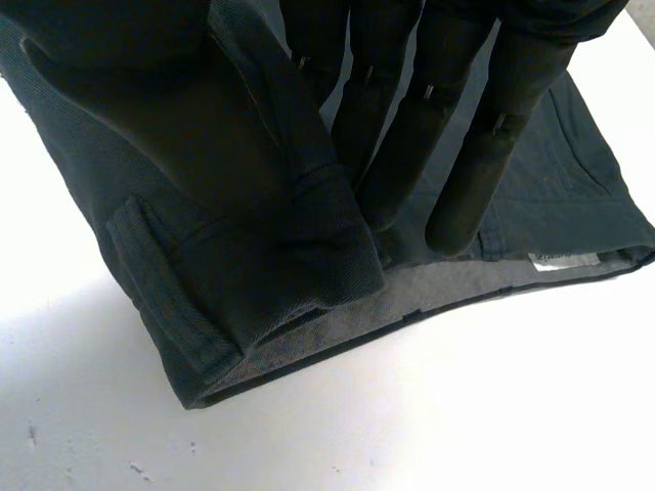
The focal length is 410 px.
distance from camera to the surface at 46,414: 5 inches
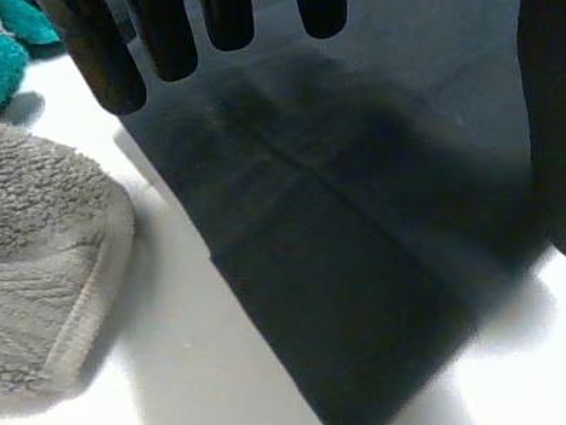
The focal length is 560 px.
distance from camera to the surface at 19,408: 6 inches
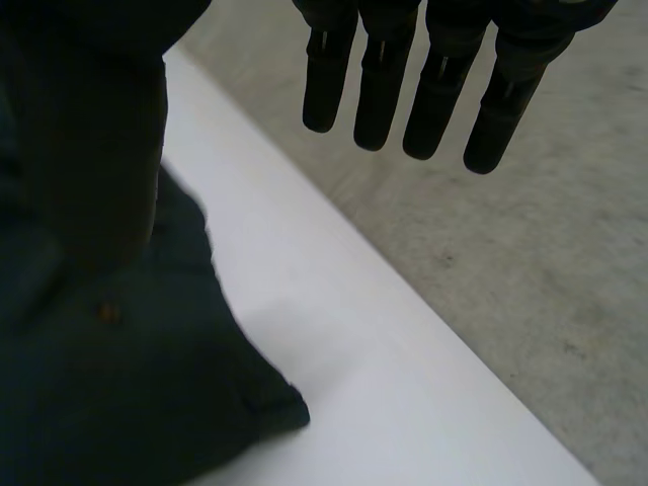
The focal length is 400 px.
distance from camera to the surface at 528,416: 22 inches
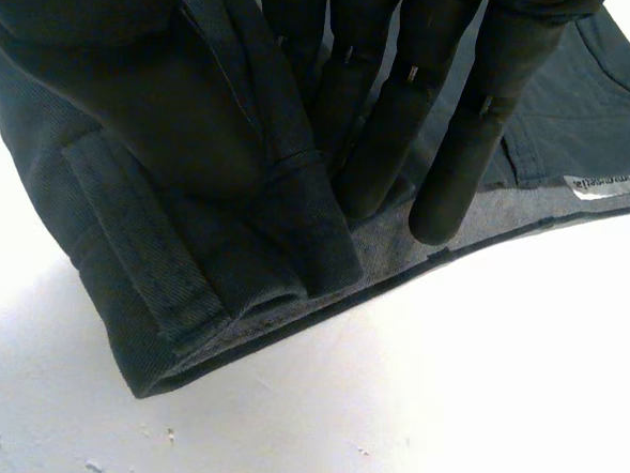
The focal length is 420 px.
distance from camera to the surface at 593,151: 8 inches
